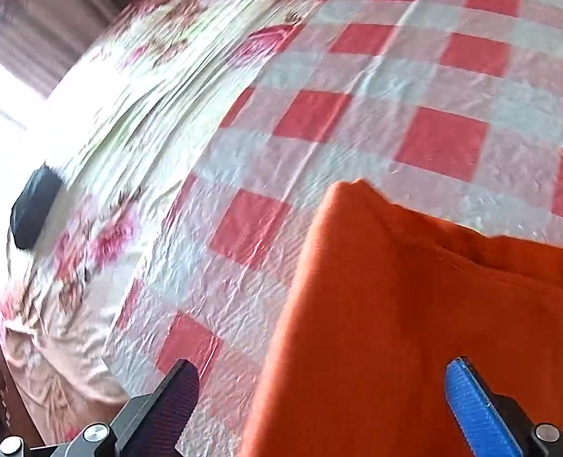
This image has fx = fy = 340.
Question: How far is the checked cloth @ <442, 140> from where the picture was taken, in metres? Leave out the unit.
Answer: 0.220

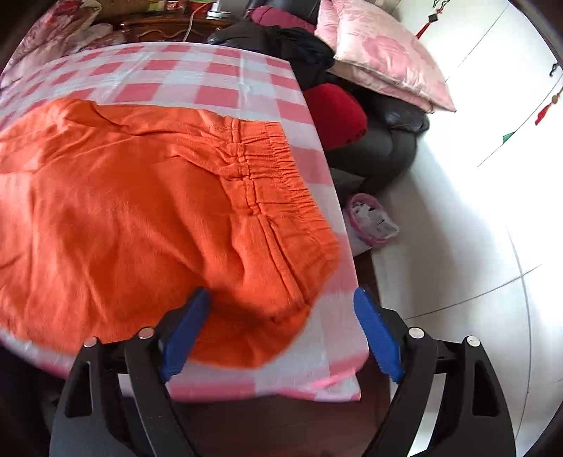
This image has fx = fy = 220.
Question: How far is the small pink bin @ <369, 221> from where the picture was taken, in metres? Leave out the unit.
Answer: 0.789

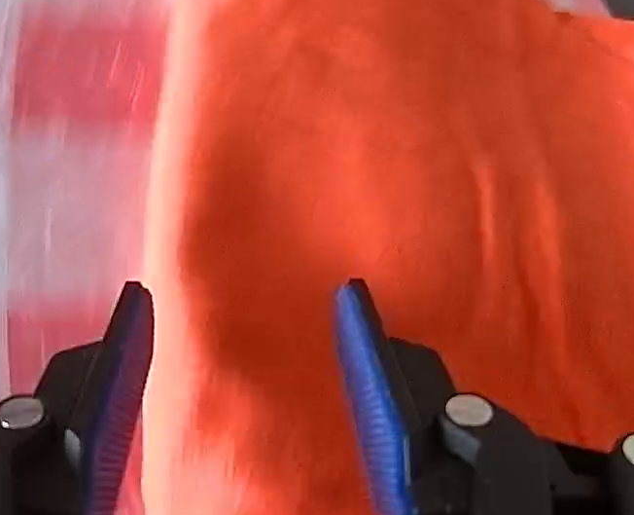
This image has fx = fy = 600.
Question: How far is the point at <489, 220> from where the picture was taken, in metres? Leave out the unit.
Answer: 0.191

